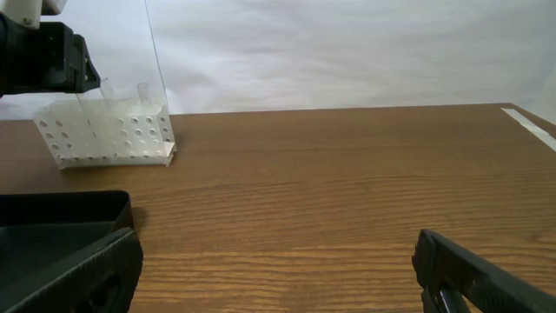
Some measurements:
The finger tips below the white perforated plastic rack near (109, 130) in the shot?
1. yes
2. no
1.
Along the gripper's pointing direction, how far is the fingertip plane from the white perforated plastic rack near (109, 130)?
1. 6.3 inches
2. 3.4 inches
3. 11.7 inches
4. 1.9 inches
3.
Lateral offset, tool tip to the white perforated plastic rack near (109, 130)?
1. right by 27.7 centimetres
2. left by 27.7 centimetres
2.
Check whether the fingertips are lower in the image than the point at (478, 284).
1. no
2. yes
1.
